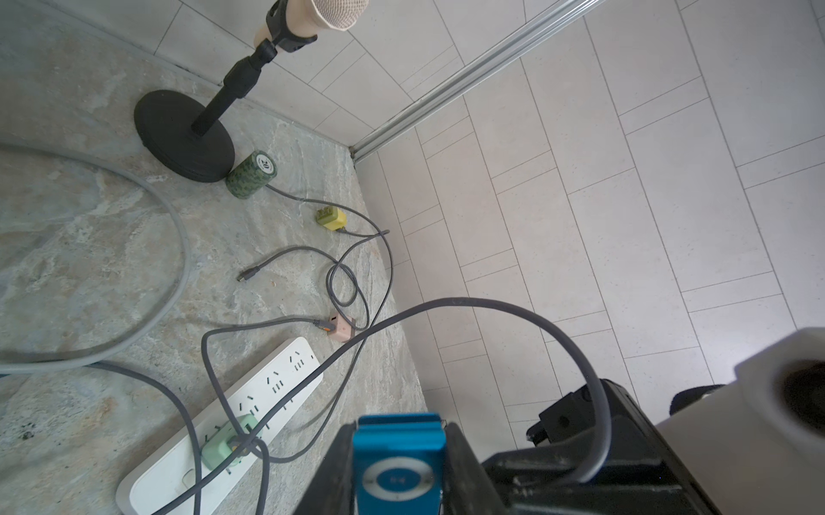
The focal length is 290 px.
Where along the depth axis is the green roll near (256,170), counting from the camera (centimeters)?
39 cm

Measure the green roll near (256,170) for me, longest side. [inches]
3 in

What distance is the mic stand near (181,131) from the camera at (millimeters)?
363 mm

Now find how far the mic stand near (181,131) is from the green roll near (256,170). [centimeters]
9 cm

